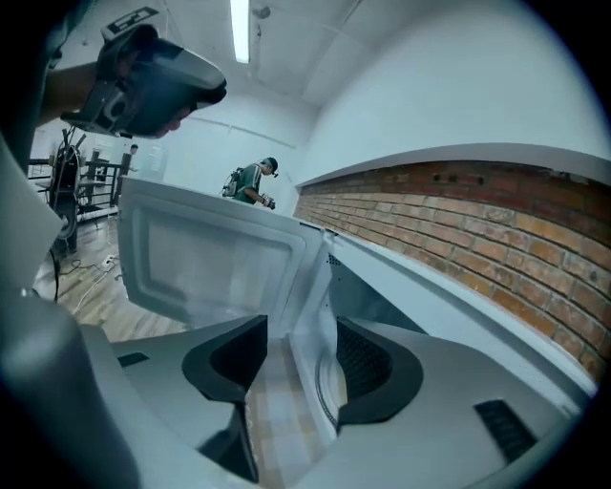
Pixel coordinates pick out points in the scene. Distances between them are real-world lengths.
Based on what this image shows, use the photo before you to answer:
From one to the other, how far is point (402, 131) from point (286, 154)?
230.2cm

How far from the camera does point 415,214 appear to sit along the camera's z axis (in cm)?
55.6

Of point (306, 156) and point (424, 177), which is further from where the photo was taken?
point (306, 156)

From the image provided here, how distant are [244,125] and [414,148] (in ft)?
9.183

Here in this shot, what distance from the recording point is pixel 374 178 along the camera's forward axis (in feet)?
2.820

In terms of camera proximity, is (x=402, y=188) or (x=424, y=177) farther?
(x=402, y=188)

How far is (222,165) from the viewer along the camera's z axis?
2.167m

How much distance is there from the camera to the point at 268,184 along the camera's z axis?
2484 millimetres

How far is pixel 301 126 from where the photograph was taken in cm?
224.5

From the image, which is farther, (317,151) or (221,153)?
(221,153)

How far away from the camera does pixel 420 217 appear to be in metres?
0.530

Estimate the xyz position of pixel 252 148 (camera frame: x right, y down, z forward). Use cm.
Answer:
(-93.4, -171.0, 220.6)

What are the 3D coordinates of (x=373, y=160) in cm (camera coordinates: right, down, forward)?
(39.4, -48.0, 71.4)

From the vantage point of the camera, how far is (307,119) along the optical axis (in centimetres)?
222.1

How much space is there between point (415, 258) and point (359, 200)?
23.36 inches

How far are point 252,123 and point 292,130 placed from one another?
74.0cm

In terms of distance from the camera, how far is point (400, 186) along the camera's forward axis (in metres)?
0.658
